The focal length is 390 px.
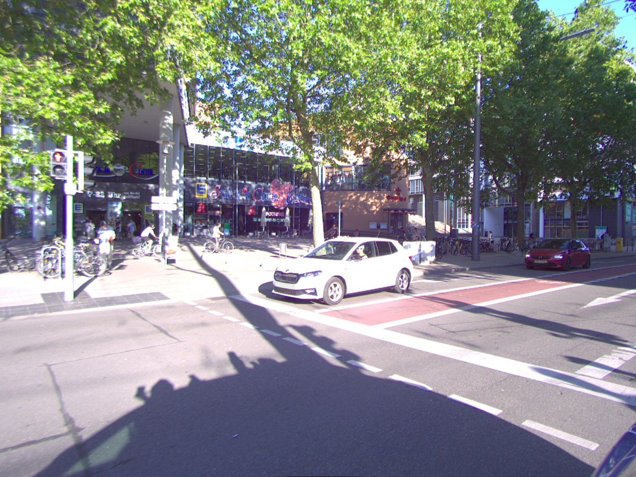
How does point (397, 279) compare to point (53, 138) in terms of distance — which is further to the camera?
point (53, 138)

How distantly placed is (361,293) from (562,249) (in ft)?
39.0

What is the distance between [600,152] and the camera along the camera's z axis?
112 ft

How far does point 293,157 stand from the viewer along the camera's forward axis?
17.2 metres

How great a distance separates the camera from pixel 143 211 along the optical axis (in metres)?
34.3

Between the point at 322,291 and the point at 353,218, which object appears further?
the point at 353,218

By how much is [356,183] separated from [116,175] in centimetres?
2769

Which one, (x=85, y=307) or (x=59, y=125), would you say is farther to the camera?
(x=59, y=125)

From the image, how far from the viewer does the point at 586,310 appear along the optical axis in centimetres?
761

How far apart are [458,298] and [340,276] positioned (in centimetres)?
283

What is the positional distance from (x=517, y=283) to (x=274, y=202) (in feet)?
125

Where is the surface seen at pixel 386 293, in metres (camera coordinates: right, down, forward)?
(1.75, 1.36, 10.03)

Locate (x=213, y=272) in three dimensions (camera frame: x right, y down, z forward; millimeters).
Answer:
(-3553, 1110, 13520)

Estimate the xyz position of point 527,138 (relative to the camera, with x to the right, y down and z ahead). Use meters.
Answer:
(16.08, -7.43, 30.06)

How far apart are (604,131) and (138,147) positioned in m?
44.9

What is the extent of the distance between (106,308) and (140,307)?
64 centimetres

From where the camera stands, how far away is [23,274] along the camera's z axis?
12.5 metres

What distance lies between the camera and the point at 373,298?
940 cm

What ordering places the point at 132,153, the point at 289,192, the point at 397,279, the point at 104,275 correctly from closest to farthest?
the point at 397,279, the point at 104,275, the point at 132,153, the point at 289,192

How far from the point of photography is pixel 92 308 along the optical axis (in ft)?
27.1

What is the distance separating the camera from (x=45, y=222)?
1351 inches

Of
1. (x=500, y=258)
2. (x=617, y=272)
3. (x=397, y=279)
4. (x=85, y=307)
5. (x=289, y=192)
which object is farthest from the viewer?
(x=289, y=192)

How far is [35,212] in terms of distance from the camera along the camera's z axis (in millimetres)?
29983
